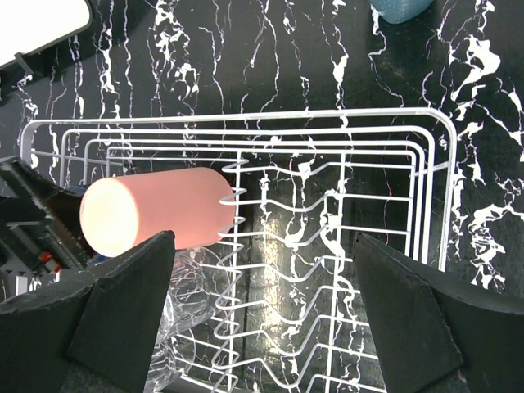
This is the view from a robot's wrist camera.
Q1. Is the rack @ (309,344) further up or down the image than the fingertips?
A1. In the image, the rack @ (309,344) appears further down.

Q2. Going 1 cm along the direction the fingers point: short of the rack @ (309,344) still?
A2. Yes.

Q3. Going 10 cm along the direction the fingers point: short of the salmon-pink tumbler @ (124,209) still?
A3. No.

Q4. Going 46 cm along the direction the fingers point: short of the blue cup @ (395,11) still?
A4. No.

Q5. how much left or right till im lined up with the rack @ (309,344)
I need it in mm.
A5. My estimate is 50 mm to the right.

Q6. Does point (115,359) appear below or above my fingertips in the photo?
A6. Point (115,359) appears below the fingertips in the photo.

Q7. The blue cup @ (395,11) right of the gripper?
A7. Yes.

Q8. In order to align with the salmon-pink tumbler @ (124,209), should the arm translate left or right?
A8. The answer is left.

